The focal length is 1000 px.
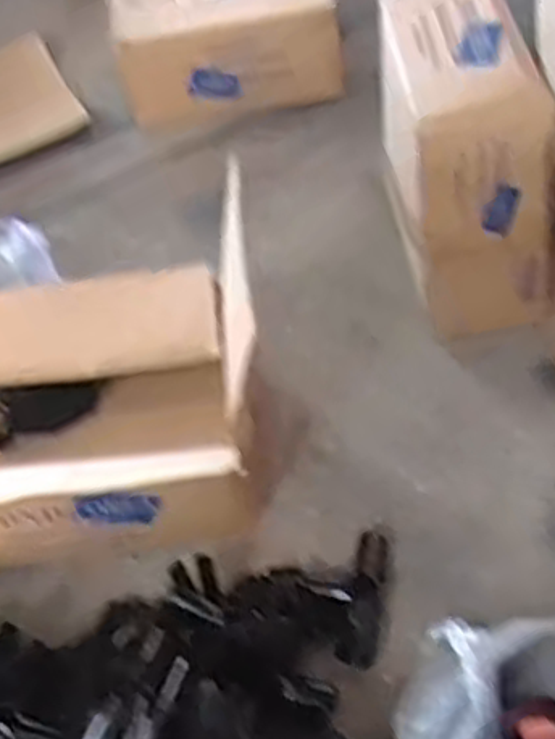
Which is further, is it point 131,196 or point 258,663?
point 131,196

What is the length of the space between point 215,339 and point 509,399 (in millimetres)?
336

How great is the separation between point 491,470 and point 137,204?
0.753 metres

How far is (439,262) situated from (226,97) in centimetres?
61.0

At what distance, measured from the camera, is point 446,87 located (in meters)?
1.055

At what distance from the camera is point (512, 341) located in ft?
3.842

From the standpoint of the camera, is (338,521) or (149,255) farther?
(149,255)

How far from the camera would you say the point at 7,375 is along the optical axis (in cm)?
105.7

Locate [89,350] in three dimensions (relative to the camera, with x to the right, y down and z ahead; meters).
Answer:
(-0.197, -0.018, 1.070)

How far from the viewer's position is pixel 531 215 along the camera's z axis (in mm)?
1093

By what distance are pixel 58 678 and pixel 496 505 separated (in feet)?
1.507

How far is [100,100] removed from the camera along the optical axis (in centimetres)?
172.9

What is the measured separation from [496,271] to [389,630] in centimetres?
43.5

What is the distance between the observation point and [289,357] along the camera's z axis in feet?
4.050

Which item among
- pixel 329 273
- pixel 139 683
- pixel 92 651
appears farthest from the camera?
pixel 329 273

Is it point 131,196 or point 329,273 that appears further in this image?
point 131,196

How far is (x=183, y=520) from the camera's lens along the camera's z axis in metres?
1.016

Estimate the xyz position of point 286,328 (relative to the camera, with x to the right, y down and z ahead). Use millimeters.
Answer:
(12, -51, 1268)

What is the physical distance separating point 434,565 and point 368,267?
1.578ft

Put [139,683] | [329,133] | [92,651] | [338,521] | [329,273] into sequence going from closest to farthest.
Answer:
1. [139,683]
2. [92,651]
3. [338,521]
4. [329,273]
5. [329,133]

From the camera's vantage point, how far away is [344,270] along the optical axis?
4.371 feet

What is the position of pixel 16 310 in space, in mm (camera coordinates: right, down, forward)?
(-278, -62, 1098)

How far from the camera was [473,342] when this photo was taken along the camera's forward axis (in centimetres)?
119.3
